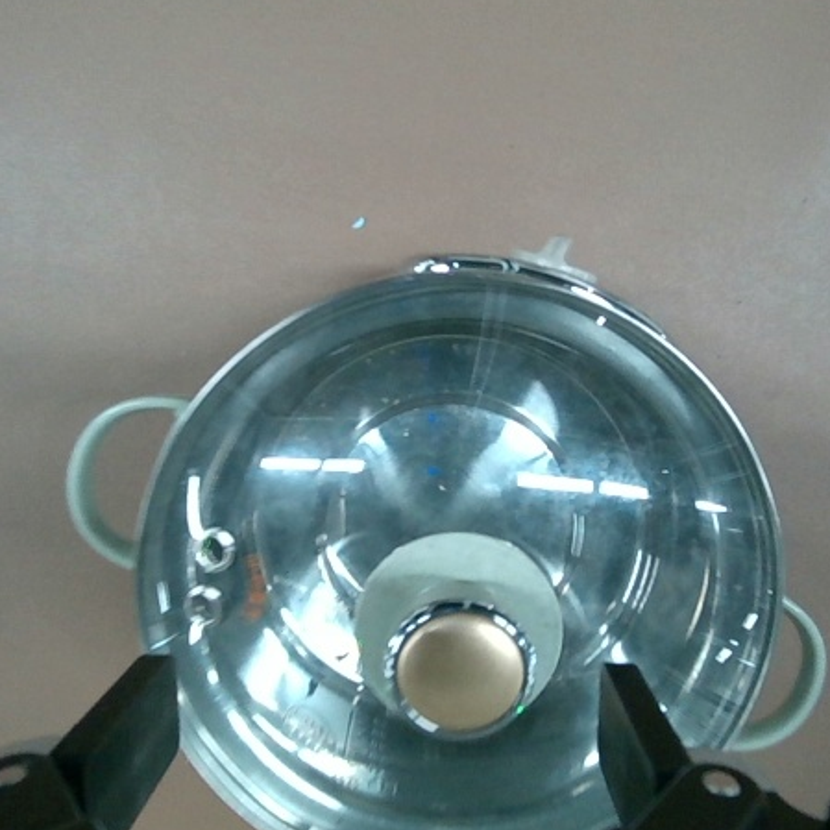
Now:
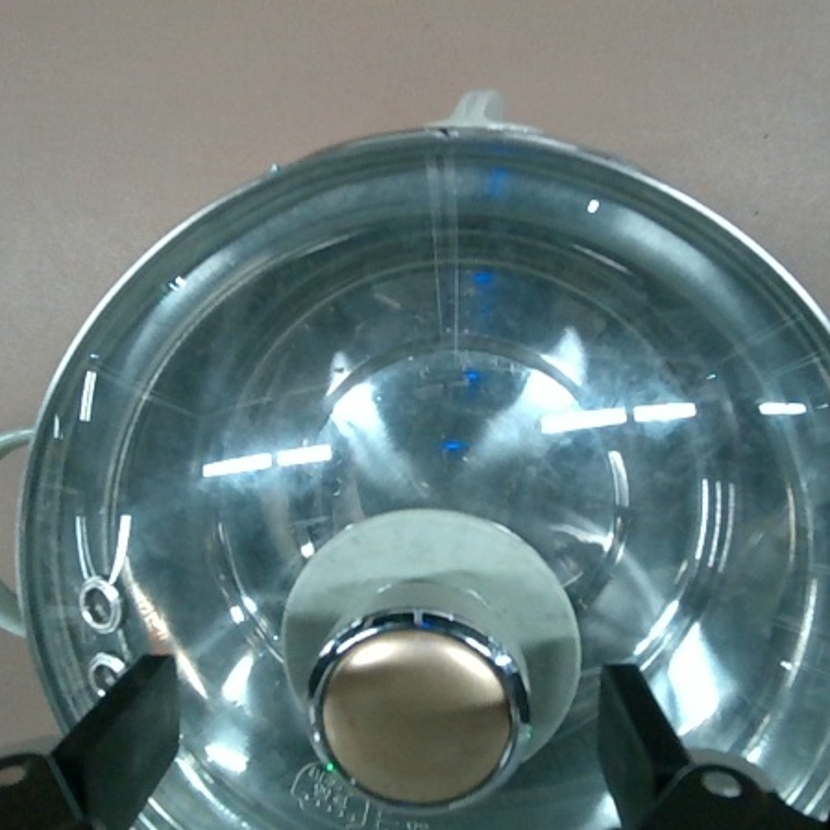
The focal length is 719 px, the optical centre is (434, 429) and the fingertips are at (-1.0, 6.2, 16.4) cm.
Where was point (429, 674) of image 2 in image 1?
[479, 645]
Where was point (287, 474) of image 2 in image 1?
[327, 477]
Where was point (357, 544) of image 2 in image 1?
[431, 549]
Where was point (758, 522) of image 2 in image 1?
[675, 584]
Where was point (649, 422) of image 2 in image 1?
[611, 496]
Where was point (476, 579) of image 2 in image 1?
[504, 590]
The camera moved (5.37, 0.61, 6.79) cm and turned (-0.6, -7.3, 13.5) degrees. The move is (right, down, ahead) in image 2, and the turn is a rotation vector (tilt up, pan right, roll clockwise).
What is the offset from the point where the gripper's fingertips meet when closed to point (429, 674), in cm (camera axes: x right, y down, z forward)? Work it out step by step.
Match in image 1: (479, 645)
Lens distortion: small
Corrected for the turn = (479, 645) rotated by (0.6, 7.3, -13.5) degrees = (621, 614)
Parallax in x = 621 − 429 = 192 px
Pixels from centre = 621 − 434 = 187 px
Depth = (focal length × move right − pixels from centre × move ahead) / parallax = (719 × 5.37 − 187 × 6.79) / 192 = (3861.03 − 1269.73) / 192 = 2591.3 / 192 = 13.5 cm
Right of the camera = (x − centre x) × depth / focal length = (429 − 434) × 13.5 / 719 = -0.1 cm
Down from the camera = (y − centre y) × depth / focal length = (674 − 429) × 13.5 / 719 = 4.6 cm
Offset = (right, down, depth) − fingertips = (-0.1, 4.6, 13.5) − (-1.0, 6.2, 16.4) = (0.9, -1.6, -2.9) cm
Between the fingers? no
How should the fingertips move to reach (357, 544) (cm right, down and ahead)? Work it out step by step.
Match in image 1: (431, 549)
Lens distortion: small
Corrected for the turn = (431, 549) rotated by (0.6, 7.3, -13.5) degrees = (550, 529)
Parallax in x = 550 − 357 = 193 px
Pixels from centre = 550 − 434 = 116 px
Depth = (focal length × move right − pixels from centre × move ahead) / parallax = (719 × 5.37 − 116 × 6.79) / 193 = (3861.03 − 787.64) / 193 = 3073.39 / 193 = 15.9 cm
Right of the camera = (x − centre x) × depth / focal length = (357 − 434) × 15.9 / 719 = -1.7 cm
Down from the camera = (y − centre y) × depth / focal length = (544 − 429) × 15.9 / 719 = 2.5 cm
Offset = (right, down, depth) − fingertips = (-1.7, 2.5, 15.9) − (-1.0, 6.2, 16.4) = (-0.7, -3.7, -0.5) cm
Between the fingers? no
